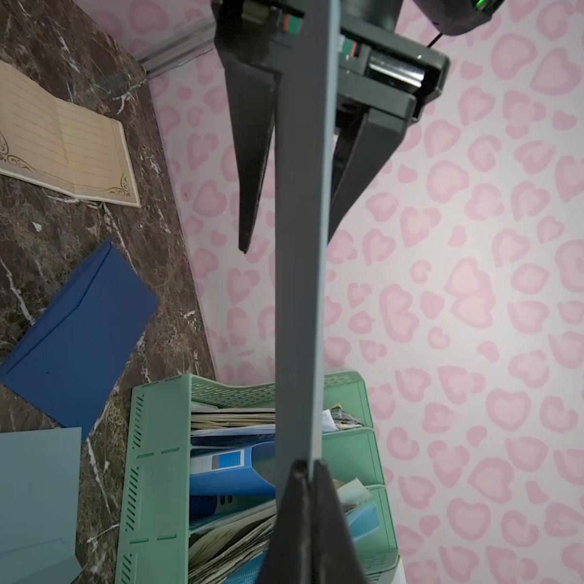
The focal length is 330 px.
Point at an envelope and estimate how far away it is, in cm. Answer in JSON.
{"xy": [62, 368], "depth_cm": 35.4}
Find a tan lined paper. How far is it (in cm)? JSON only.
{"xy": [52, 142], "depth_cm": 40.9}
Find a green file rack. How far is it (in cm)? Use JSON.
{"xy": [156, 485], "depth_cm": 37.7}
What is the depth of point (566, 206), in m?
0.556
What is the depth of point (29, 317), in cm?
33.6
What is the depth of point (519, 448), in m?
0.572
